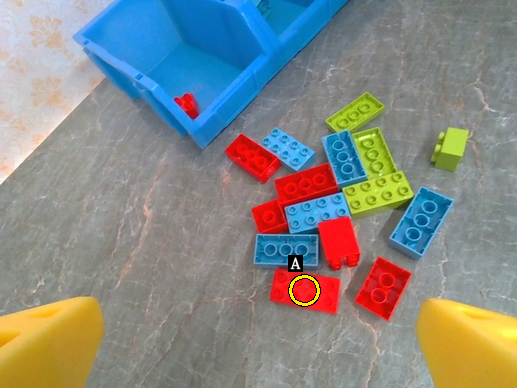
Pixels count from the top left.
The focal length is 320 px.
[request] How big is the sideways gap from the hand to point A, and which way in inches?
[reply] right 1.7
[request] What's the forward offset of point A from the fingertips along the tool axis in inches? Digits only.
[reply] 6.4
